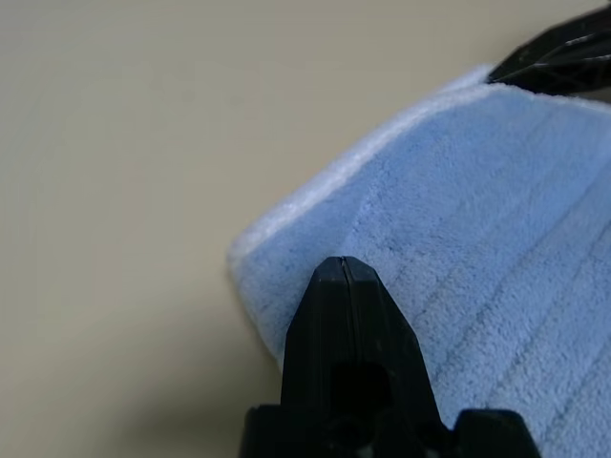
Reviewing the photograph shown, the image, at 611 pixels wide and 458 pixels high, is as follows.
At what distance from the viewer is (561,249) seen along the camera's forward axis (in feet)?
0.45

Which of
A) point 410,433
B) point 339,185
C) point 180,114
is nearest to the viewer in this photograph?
point 410,433

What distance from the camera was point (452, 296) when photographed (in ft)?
0.41

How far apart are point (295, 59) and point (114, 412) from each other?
0.701 ft

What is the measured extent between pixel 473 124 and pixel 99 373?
0.19 meters

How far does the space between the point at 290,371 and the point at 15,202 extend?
0.19 metres

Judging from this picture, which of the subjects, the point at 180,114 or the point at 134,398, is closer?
the point at 134,398

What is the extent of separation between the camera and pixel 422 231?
0.14 m

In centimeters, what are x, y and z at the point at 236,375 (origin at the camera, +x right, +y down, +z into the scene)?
(-2.6, 5.4, 14.2)

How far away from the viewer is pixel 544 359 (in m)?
0.12

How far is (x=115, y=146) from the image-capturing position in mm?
211

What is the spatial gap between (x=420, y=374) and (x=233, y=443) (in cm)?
8.2

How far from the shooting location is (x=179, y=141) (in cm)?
20.9

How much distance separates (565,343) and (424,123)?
0.333 ft

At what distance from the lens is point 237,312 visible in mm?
158

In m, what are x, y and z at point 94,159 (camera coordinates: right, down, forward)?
(-0.117, -0.040, 0.207)

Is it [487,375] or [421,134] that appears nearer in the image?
[487,375]

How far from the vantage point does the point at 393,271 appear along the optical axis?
0.435ft

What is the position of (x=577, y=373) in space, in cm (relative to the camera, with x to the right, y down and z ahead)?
(8.3, 4.3, 11.4)

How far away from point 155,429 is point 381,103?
0.19m

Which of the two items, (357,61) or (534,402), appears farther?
(357,61)

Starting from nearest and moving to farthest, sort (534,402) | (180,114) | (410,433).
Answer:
(410,433)
(534,402)
(180,114)

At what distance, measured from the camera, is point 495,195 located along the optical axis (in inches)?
5.84
